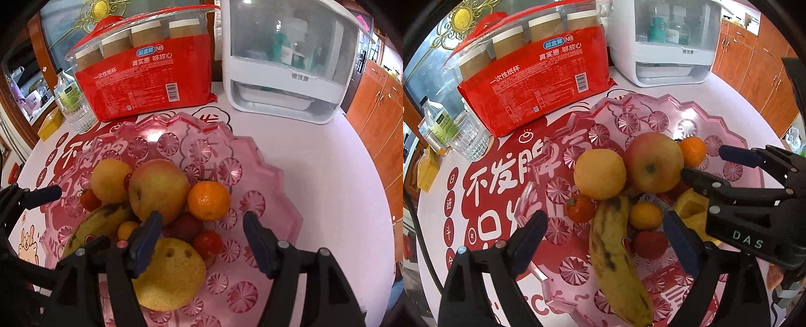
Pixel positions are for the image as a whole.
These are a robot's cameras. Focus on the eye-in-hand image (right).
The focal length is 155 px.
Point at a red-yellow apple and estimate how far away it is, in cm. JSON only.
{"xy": [652, 163], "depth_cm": 14.6}
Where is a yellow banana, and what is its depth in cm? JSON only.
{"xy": [617, 264], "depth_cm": 10.2}
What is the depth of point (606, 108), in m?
0.186
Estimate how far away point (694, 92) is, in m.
0.297
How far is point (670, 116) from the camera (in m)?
0.190
